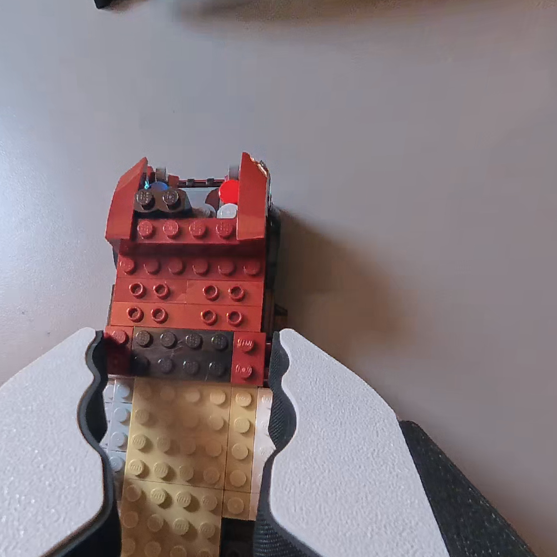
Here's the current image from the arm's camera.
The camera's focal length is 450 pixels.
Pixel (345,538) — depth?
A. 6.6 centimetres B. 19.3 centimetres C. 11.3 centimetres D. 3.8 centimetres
A.
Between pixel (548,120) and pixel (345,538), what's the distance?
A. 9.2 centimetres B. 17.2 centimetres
B.
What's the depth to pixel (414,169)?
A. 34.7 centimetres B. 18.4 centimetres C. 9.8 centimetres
B.
